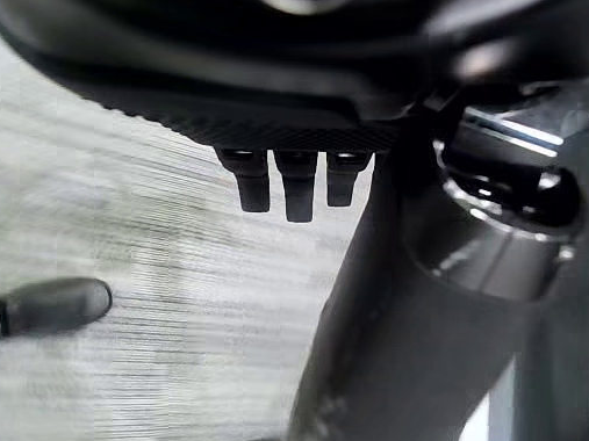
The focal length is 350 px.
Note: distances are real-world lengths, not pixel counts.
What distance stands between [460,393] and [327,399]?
0.132ft

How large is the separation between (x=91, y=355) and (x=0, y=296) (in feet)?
0.455

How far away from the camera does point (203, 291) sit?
1.950ft

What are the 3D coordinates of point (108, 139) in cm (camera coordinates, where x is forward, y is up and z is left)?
(55.8, 12.0, 27.2)

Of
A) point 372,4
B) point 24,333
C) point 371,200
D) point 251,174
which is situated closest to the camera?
point 372,4

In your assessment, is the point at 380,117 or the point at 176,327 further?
the point at 176,327

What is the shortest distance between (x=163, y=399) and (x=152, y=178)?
1.128 ft

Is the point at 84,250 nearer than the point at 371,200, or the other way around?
the point at 371,200

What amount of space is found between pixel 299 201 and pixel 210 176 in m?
0.448

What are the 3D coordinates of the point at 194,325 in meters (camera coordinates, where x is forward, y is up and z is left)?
(0.591, -0.168, 0.157)

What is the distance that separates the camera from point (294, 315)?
642mm

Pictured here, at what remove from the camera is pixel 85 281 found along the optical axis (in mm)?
542

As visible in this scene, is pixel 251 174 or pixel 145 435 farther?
pixel 145 435

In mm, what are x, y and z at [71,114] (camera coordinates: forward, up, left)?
(545, 153, 316)

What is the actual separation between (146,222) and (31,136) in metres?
0.186

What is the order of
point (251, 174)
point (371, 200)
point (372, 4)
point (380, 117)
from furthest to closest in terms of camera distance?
point (251, 174) > point (371, 200) > point (380, 117) > point (372, 4)

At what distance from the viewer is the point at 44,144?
53.6cm

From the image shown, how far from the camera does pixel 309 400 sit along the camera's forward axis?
11.7 centimetres

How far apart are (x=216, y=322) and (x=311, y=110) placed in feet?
1.902

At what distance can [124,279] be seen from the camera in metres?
0.559

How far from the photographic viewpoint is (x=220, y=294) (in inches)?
23.72

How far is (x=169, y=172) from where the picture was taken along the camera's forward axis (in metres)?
0.580

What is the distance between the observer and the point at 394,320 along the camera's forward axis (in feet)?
0.283
